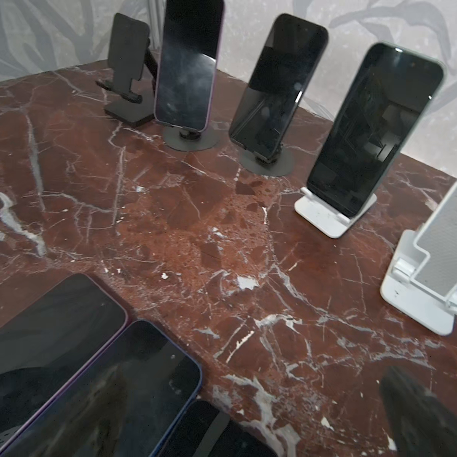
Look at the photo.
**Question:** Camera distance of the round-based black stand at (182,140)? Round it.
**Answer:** 39 centimeters.

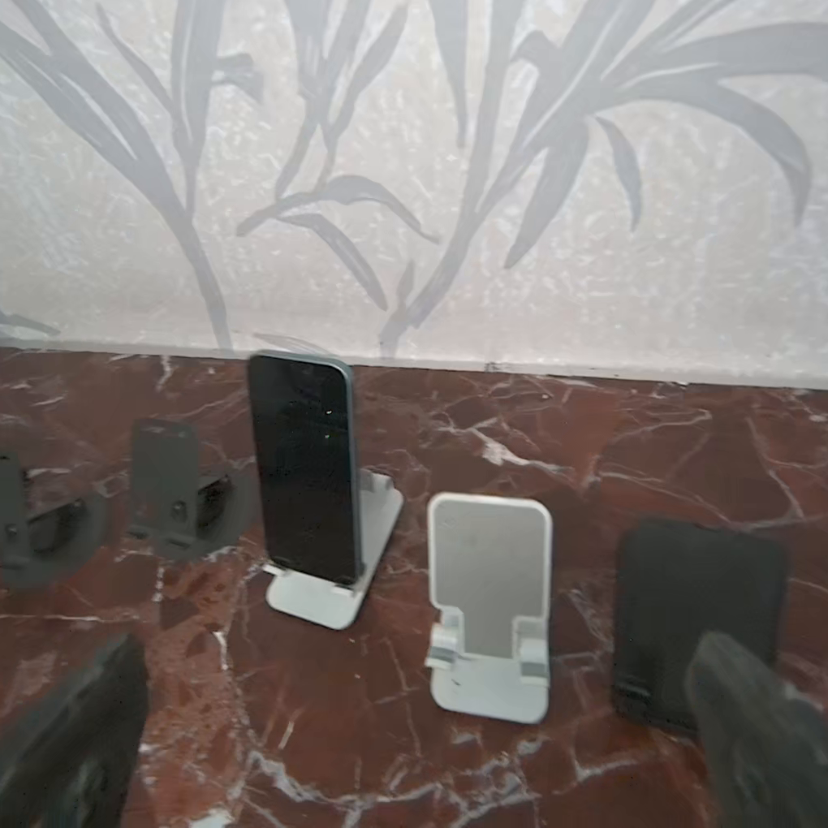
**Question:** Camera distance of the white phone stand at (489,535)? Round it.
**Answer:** 30 centimeters.

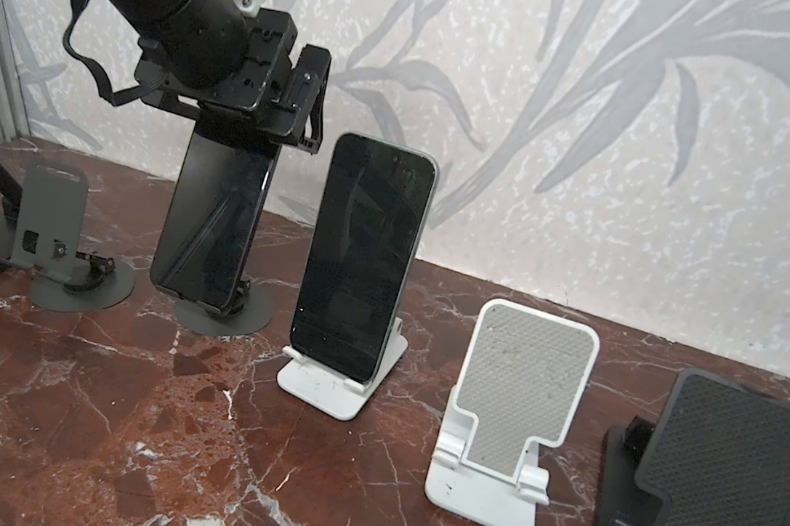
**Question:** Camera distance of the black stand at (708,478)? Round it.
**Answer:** 26 centimeters.

